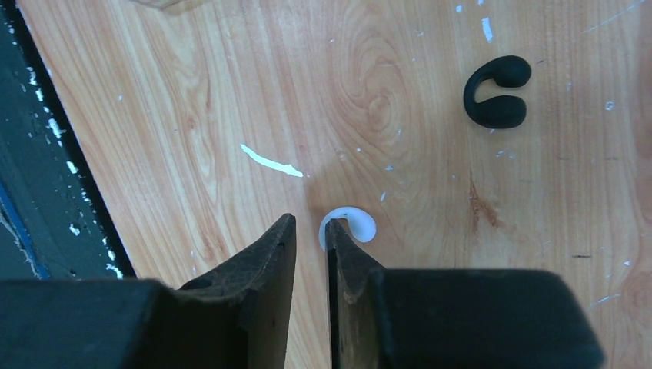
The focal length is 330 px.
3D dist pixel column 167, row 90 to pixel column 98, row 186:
77 mm
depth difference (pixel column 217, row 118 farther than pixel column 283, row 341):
51 mm
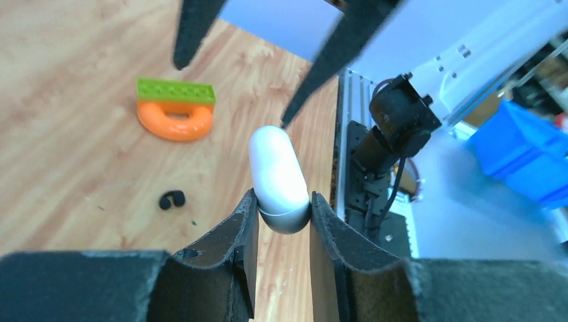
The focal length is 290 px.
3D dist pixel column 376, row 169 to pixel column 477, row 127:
540 mm
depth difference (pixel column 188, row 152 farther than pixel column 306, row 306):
62 mm
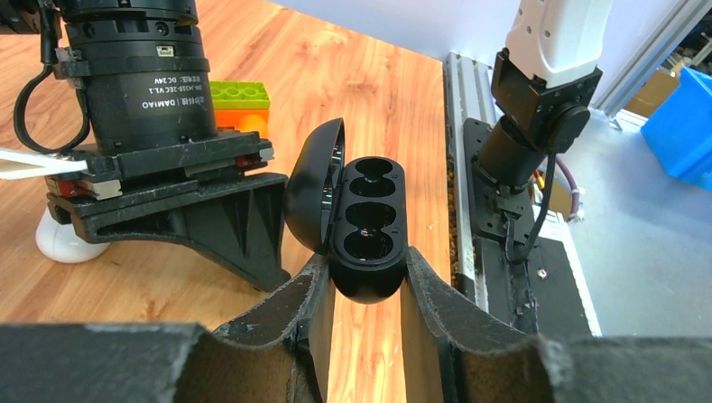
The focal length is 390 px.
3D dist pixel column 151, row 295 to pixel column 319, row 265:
189 mm
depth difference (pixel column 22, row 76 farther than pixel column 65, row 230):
111 mm
